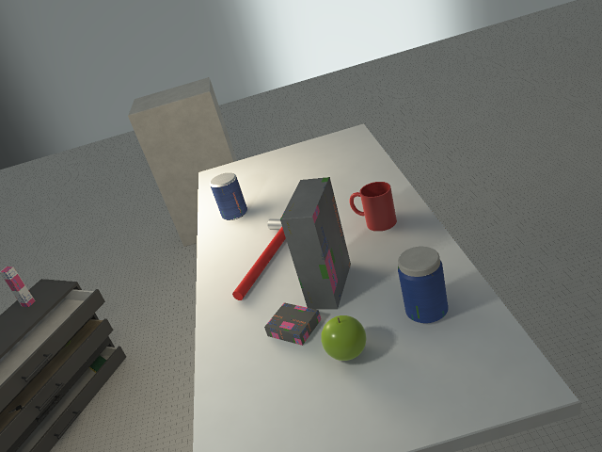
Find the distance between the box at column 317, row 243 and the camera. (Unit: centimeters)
It's 97.8cm away.
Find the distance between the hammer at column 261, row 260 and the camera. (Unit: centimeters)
It's 122.2cm away.
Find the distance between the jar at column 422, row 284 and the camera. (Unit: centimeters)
It's 91.6cm away.
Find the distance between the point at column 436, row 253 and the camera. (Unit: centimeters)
It's 93.0cm away.
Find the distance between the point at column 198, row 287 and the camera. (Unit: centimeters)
It's 123.5cm away.
